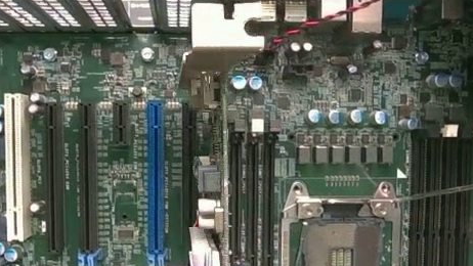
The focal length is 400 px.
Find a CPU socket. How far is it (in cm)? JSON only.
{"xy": [341, 253], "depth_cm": 25.3}
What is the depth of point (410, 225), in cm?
25.4
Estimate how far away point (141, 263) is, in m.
0.249
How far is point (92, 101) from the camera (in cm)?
24.5
